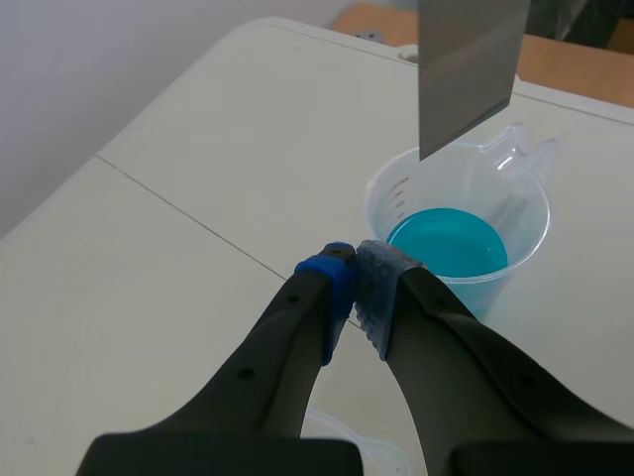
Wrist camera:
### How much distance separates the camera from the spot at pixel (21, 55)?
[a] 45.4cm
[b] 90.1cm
[a]

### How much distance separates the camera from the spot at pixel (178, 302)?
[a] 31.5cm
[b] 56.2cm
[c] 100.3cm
[a]

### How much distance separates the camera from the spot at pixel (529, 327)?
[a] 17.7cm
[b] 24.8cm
[b]

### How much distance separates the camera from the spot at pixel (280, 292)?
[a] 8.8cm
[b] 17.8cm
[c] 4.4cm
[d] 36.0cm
[a]

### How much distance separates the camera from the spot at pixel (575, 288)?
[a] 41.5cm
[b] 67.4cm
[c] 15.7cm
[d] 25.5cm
[d]

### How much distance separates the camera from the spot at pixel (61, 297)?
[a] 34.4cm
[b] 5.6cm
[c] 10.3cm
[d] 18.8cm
[a]

